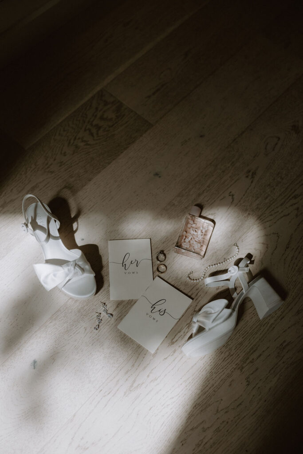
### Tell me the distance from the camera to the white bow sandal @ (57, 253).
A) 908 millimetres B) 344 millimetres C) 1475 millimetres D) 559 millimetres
A

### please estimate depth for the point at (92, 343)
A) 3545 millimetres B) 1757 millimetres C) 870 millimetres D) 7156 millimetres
C

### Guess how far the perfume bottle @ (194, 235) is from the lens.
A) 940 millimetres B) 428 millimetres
A

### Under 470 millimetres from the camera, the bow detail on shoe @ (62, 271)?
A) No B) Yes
A

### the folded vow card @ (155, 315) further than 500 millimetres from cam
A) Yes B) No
A

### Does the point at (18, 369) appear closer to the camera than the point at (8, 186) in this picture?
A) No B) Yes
B

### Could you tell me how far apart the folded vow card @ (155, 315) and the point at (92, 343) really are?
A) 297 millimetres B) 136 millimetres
B

